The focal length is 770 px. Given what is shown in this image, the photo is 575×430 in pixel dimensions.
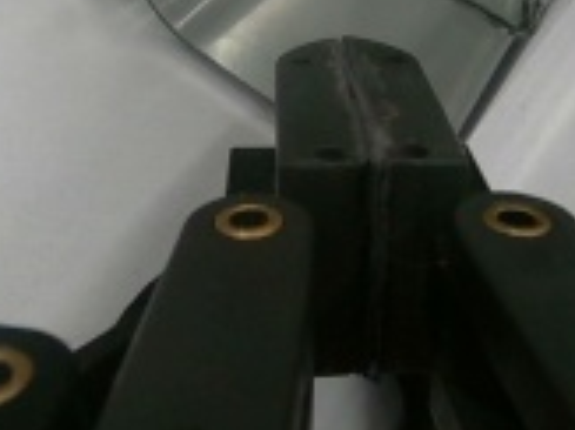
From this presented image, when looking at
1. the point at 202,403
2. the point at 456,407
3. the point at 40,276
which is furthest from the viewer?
the point at 40,276

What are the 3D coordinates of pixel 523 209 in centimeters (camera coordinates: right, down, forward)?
(2.5, -0.1, 7.9)

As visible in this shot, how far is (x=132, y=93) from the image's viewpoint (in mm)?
126

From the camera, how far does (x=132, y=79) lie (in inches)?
4.99

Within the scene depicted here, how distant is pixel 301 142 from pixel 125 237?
0.040 meters

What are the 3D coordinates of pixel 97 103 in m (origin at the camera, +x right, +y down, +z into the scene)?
(-0.031, -0.018, 0.124)

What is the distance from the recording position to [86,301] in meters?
0.110

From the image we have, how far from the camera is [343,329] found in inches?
3.42

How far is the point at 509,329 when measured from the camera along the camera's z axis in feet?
0.211

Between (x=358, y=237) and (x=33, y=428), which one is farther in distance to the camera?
(x=358, y=237)

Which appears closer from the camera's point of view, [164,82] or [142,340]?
[142,340]

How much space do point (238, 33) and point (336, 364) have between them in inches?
2.66

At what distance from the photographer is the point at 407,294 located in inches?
3.37

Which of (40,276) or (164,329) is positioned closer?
(164,329)

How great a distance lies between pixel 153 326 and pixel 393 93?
0.161 feet

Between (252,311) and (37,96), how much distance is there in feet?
0.243

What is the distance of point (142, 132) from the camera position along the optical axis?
12.3 centimetres

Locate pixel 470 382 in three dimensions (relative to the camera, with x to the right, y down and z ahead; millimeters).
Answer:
(19, 17, 79)

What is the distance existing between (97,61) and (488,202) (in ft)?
0.247

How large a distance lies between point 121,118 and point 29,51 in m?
0.020

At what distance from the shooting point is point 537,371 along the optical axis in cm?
6.0

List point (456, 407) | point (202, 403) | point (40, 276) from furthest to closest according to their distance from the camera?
point (40, 276) → point (456, 407) → point (202, 403)

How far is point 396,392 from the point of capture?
0.106 metres
